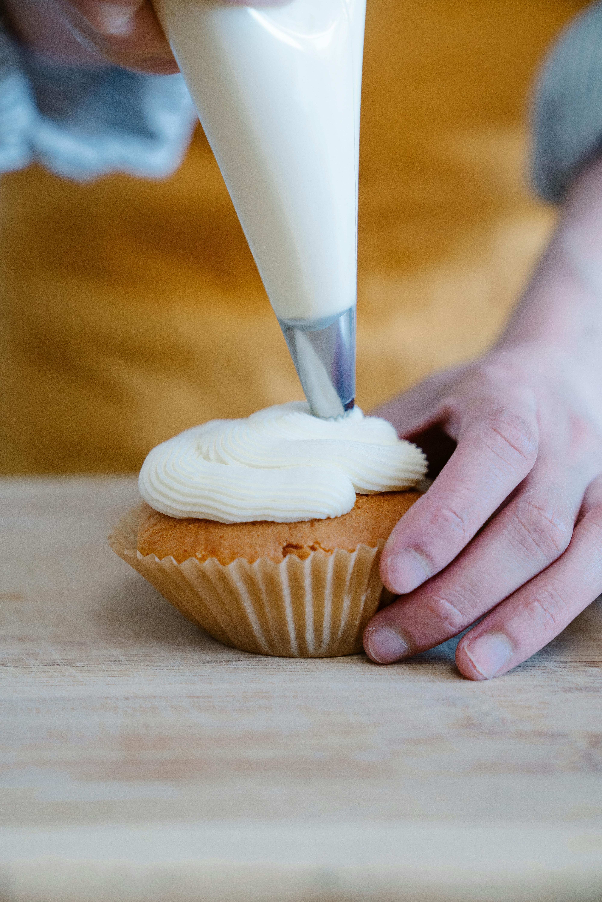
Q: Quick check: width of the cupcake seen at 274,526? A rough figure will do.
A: 7 centimeters
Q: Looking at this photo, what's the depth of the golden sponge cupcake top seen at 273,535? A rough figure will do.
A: 23 centimeters
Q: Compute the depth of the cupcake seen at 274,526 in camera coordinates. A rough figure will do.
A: 23 centimeters
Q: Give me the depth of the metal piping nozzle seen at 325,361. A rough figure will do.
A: 24 centimeters
